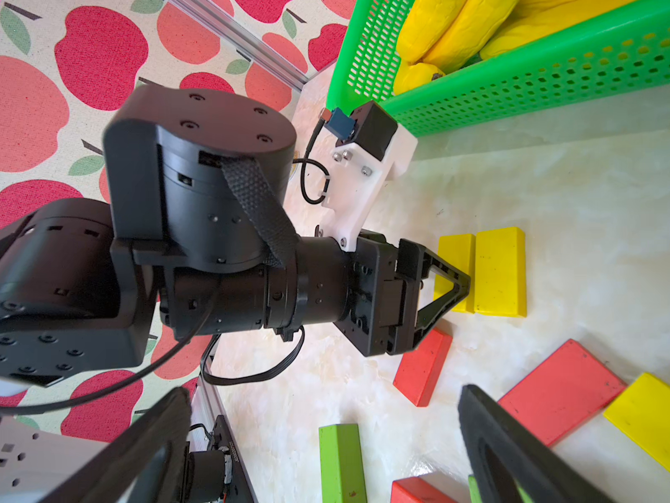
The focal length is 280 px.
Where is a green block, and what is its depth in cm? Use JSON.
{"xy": [339, 442], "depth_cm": 26.8}
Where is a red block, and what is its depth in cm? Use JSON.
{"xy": [571, 386], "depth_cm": 16.1}
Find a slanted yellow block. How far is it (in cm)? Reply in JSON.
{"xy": [457, 247], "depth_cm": 23.6}
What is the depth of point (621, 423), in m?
0.142
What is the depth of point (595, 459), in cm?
15.6
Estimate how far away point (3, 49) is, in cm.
51.1
